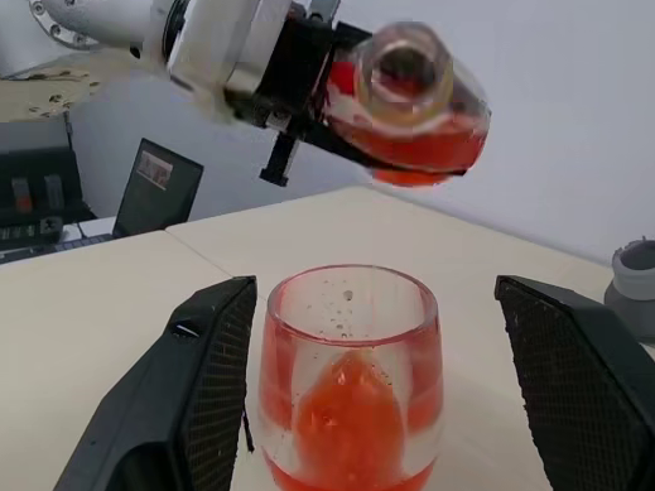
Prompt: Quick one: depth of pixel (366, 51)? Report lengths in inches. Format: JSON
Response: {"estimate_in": 5.9}

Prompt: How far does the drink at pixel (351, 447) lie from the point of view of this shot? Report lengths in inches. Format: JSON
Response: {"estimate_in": 6.6}

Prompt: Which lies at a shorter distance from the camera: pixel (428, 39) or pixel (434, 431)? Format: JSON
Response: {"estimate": "pixel (428, 39)"}

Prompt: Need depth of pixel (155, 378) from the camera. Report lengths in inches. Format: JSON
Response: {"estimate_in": 2.6}

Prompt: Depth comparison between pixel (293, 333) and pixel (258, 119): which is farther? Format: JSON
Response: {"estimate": "pixel (258, 119)"}

